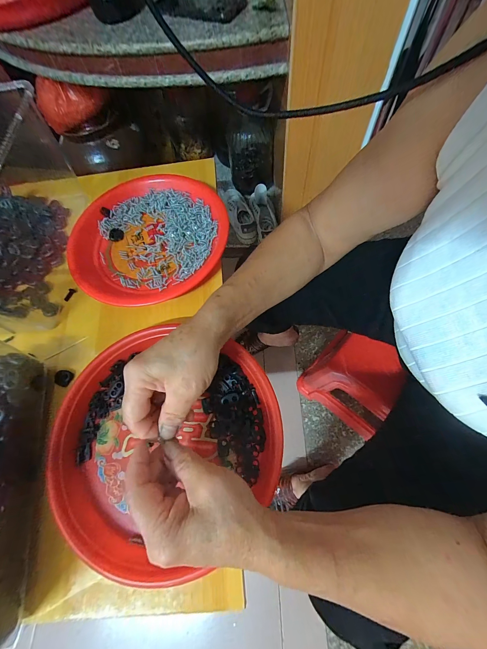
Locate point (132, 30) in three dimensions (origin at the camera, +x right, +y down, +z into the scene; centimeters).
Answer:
(-19.1, -50.4, 43.5)

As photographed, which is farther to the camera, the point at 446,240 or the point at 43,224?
the point at 43,224

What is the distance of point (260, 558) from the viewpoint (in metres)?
0.173

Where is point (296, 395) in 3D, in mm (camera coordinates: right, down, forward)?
(164, 219, 785)

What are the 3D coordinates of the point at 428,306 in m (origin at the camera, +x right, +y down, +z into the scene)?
(0.169, -0.017, 0.233)

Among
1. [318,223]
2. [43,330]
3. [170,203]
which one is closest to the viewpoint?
[318,223]

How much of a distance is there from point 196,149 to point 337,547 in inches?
49.78

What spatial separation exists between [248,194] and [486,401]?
3.346 ft

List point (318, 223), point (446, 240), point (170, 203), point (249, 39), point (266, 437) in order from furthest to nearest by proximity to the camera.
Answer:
point (249, 39)
point (170, 203)
point (318, 223)
point (266, 437)
point (446, 240)

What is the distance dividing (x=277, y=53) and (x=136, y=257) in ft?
1.515

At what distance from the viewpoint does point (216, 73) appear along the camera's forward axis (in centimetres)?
48.0

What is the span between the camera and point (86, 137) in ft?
2.558

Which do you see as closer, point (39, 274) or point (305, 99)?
point (39, 274)

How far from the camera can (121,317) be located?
0.347 meters

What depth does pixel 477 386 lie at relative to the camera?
20.3cm

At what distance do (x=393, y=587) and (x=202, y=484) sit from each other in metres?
0.153

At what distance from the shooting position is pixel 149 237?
38.3 centimetres

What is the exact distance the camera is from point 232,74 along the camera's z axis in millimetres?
478

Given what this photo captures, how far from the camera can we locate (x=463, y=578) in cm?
18.1

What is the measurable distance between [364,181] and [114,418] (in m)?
0.363

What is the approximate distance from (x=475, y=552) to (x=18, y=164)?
0.758 m

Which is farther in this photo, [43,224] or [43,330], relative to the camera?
[43,224]

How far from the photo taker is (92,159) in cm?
80.9
